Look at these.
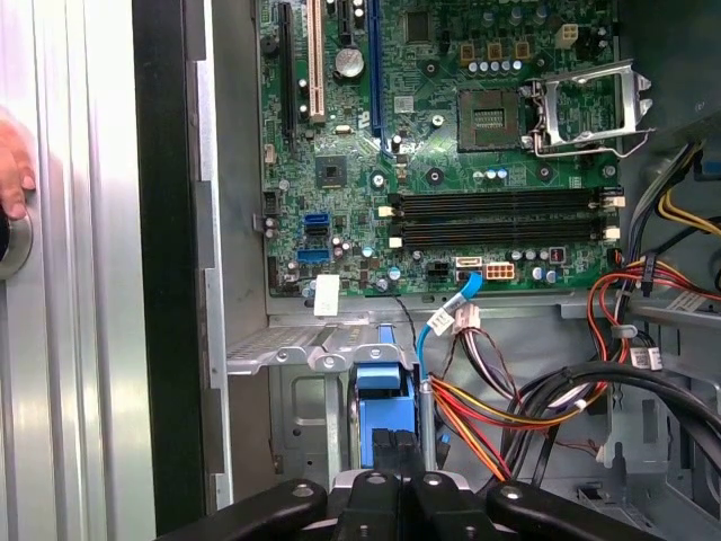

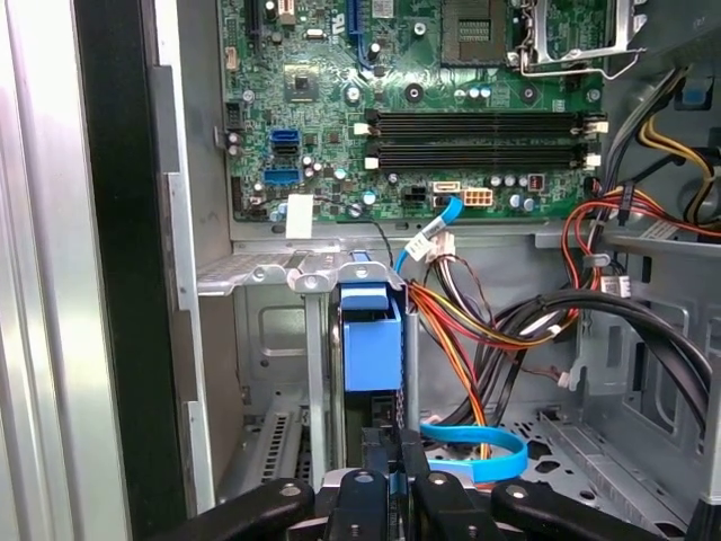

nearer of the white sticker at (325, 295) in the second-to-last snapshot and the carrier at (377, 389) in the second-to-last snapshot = carrier
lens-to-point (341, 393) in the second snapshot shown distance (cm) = 17.3
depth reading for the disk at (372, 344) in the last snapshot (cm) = 16.6
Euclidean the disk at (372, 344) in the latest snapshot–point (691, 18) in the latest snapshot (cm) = 24.4
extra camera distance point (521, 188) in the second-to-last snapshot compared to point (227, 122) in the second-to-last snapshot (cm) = 5.6
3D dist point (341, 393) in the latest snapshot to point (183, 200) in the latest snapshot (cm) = 9.1
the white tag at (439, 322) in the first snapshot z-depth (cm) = 26.2
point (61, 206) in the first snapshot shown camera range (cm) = 33.8
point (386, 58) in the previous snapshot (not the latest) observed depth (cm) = 30.7
